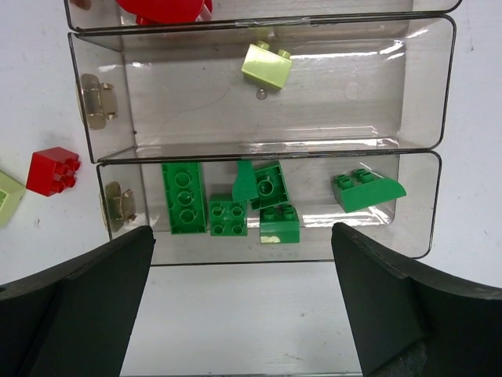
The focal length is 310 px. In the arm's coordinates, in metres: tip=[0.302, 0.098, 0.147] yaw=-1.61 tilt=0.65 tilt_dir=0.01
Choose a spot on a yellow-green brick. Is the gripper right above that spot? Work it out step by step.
Yellow-green brick: at (263, 66)
Where the gripper would land: (249, 192)
Gap right in the image ≈ 0.011 m
Gap up in the image ≈ 0.087 m
Image right, in the arm's axes = (cos(yaw), sin(yaw)) = (cos(-1.61), sin(-1.61)) = (-0.039, -0.999)
Image up, in the arm's axes = (-sin(yaw), cos(yaw)) = (0.999, -0.039)
Move = gap right × image right + gap up × image up = 0.011 × (-0.039, -0.999) + 0.087 × (0.999, -0.039) = (0.086, -0.014) m
Goal = tip + move = (0.302, 0.098) + (0.086, -0.014) = (0.388, 0.084) m
Distance to move = √(0.086² + (-0.014)²) = 0.087 m
Lined up (within 0.02 m)? 0.087 ≥ 0.02, so no
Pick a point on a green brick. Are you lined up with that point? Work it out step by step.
Green brick: at (183, 182)
Where the gripper would land: (249, 192)
Gap right in the image ≈ -0.056 m
Gap up in the image ≈ 0.002 m
Image right, in the arm's axes = (cos(yaw), sin(yaw)) = (cos(-1.61), sin(-1.61)) = (-0.039, -0.999)
Image up, in the arm's axes = (-sin(yaw), cos(yaw)) = (0.999, -0.039)
Move = gap right × image right + gap up × image up = -0.056 × (-0.039, -0.999) + 0.002 × (0.999, -0.039) = (0.004, 0.056) m
Goal = tip + move = (0.302, 0.098) + (0.004, 0.056) = (0.306, 0.154) m
Distance to move = √(0.004² + 0.056²) = 0.056 m
Lined up (within 0.02 m)? 0.056 ≥ 0.02, so no
